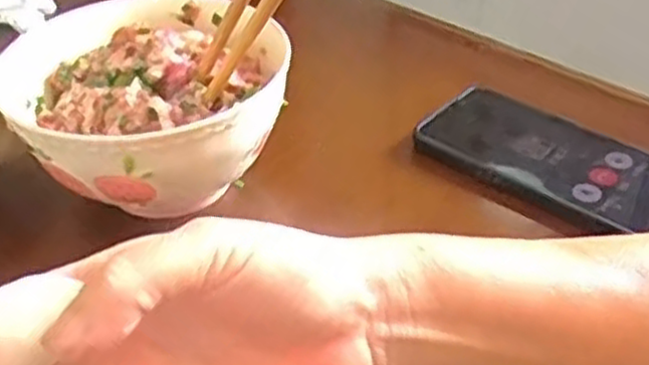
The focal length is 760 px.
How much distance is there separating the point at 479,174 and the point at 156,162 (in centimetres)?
18.8

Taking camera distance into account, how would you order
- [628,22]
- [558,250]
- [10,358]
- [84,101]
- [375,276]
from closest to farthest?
[10,358]
[375,276]
[558,250]
[84,101]
[628,22]

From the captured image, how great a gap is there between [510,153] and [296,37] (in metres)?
0.272

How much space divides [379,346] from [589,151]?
0.233 meters

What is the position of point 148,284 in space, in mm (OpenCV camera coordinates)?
(-52, 30, 229)

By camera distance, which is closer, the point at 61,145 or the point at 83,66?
the point at 61,145

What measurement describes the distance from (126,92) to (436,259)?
208 mm

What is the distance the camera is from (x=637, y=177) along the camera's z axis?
42.3cm

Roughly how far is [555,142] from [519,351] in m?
0.197

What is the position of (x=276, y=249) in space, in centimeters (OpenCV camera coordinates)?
(-1.6, 2.2, 25.1)

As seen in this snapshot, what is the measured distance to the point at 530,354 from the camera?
11.14 inches

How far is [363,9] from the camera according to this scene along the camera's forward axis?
64.2 cm

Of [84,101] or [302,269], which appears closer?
[302,269]

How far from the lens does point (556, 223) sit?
1.353 feet

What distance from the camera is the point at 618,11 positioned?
119.1 cm

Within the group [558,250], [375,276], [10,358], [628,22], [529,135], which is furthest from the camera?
[628,22]

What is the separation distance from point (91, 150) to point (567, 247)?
8.58 inches

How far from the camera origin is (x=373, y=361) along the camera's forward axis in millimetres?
270

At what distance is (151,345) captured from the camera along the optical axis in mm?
268

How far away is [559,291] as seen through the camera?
282 mm

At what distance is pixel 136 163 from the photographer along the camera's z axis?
36.0 centimetres

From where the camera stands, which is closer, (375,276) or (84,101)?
(375,276)

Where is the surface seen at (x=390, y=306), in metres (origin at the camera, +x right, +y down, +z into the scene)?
(0.023, 0.044, 0.269)
